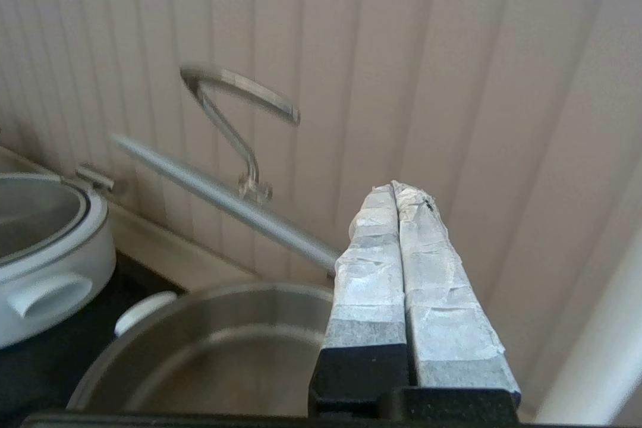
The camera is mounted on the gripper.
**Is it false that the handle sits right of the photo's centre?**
Yes

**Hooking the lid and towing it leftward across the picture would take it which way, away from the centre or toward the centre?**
Away from the centre

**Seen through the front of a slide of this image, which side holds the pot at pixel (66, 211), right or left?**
Left

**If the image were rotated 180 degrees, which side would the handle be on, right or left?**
Right

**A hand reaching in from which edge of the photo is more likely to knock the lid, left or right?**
Left

